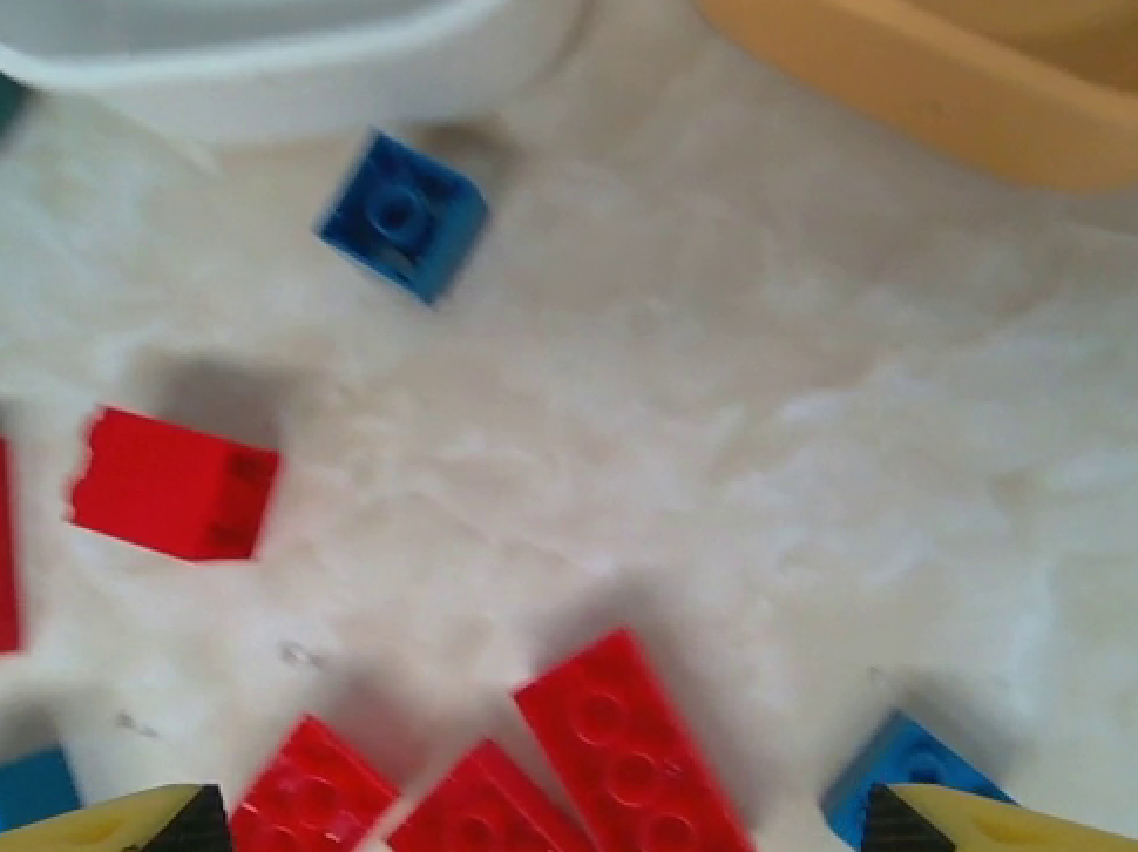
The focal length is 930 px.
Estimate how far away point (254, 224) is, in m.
0.265
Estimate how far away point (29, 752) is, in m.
0.264
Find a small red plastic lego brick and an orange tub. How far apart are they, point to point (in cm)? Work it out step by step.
Small red plastic lego brick: at (674, 846), depth ≈ 21.2 cm
Orange tub: at (1061, 48), depth ≈ 23.1 cm
Difference across the image ≈ 21.8 cm
Depth difference = 23.1 - 21.2 = 1.9 cm
Straight-line distance = √(difference across the image² + depth difference²) = √(21.8² + 1.9²) = 21.9 cm
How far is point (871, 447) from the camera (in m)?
0.233
